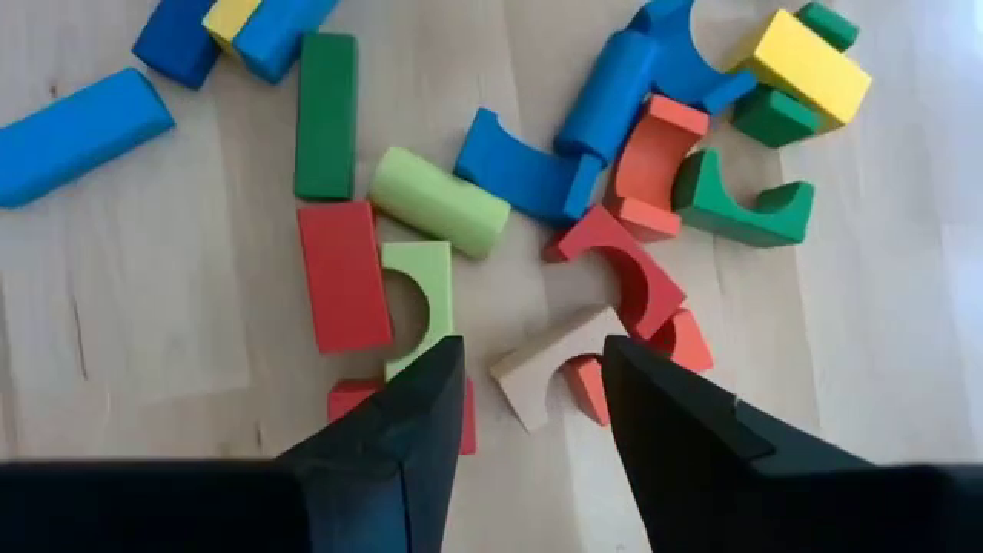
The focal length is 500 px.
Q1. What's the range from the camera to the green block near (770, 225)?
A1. Depth: 0.233 m.

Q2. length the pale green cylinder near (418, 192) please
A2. 0.059 m, roughly.

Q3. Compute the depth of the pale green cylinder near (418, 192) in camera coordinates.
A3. Maybe 0.212 m.

